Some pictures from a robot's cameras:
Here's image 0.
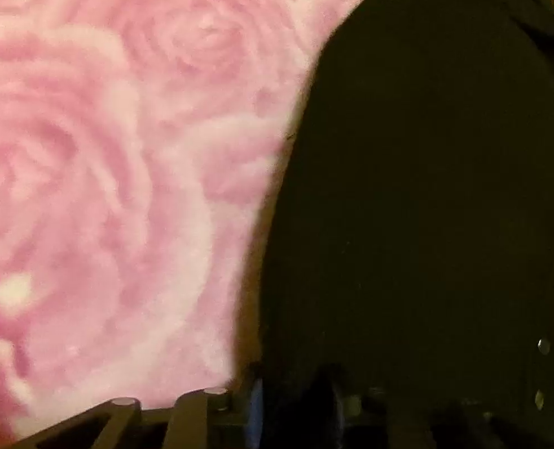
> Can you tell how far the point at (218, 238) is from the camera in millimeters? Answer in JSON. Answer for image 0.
{"answer_mm": 159}
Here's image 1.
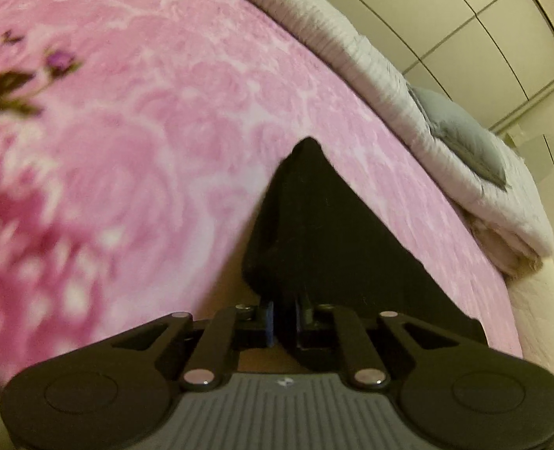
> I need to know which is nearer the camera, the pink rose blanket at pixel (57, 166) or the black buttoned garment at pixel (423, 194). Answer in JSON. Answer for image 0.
{"answer": "pink rose blanket"}
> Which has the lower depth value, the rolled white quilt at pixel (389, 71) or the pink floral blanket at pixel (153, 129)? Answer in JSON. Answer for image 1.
{"answer": "pink floral blanket"}
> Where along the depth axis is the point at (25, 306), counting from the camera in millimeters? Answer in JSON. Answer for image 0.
{"answer_mm": 122}
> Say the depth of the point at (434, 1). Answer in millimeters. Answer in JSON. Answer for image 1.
{"answer_mm": 1340}
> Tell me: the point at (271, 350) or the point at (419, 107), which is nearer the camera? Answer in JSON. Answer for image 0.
{"answer": "point at (271, 350)"}
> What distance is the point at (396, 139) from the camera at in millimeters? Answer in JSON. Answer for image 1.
{"answer_mm": 612}
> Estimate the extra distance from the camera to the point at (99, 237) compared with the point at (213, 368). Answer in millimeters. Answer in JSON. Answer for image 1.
{"answer_mm": 76}
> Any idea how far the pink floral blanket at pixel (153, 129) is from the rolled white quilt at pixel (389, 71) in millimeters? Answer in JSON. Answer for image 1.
{"answer_mm": 662}
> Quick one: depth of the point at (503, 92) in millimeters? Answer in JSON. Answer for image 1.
{"answer_mm": 1627}
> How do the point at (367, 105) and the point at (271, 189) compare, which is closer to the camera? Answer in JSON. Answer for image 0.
{"answer": "point at (271, 189)"}
